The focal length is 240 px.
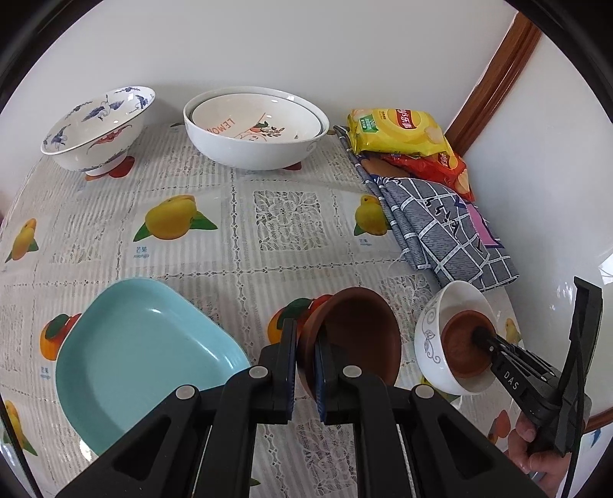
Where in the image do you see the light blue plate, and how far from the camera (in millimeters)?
[145, 364], 140 millimeters

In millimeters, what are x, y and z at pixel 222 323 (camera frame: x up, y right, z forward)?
(-48, -67, 186)

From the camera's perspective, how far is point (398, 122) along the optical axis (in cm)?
32.6

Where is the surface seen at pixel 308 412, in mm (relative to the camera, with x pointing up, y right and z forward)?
(-120, 5, 169)

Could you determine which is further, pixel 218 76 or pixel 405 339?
pixel 218 76

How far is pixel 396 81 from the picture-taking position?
34.6cm

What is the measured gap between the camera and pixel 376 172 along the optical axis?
1.142 ft

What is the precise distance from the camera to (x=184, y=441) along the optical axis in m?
0.046

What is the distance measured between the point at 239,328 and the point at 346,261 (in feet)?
0.437

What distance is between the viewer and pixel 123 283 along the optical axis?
0.137m

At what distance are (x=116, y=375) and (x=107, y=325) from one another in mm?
41

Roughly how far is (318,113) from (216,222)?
223mm

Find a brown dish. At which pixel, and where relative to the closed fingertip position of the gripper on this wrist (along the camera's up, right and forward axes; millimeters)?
(356, 337), offset (-7, 32, 4)

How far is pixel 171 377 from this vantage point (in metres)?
0.143

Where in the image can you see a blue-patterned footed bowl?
[95, 130]

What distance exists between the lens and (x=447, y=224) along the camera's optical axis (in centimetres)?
30.4

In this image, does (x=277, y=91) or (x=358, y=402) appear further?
(x=277, y=91)

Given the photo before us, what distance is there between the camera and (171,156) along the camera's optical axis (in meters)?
0.263

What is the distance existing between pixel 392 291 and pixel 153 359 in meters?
0.245

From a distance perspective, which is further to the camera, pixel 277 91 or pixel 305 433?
pixel 277 91
